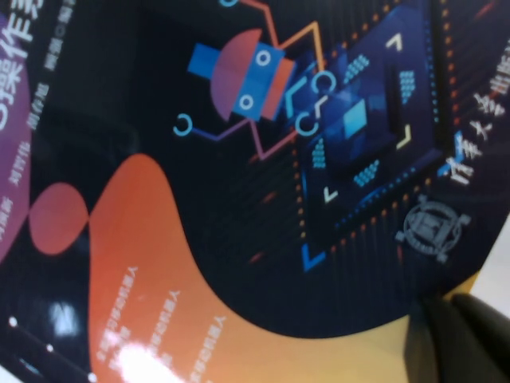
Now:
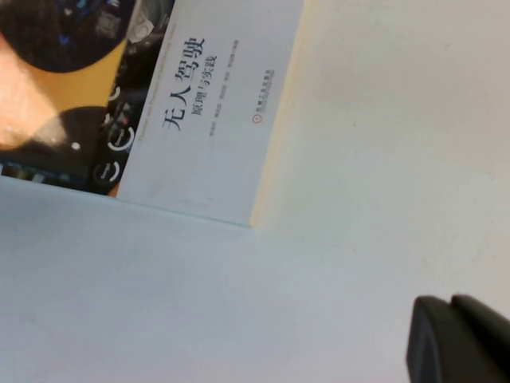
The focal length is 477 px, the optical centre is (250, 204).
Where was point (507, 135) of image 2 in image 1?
out of view
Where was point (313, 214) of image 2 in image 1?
out of view
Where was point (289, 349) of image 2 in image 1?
out of view
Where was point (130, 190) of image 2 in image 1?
out of view
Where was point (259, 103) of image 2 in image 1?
out of view
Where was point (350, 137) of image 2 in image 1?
out of view
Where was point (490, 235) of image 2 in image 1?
out of view
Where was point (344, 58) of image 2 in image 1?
out of view
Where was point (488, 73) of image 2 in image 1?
out of view
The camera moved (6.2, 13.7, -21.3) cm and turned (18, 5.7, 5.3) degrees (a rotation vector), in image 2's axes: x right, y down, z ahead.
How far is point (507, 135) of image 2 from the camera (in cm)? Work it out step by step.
In image 1: out of view, so can't triangulate
Depth by eye ≈ 29.4 cm
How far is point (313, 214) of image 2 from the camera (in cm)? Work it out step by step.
In image 1: out of view, so can't triangulate
Depth by eye ≈ 31.2 cm
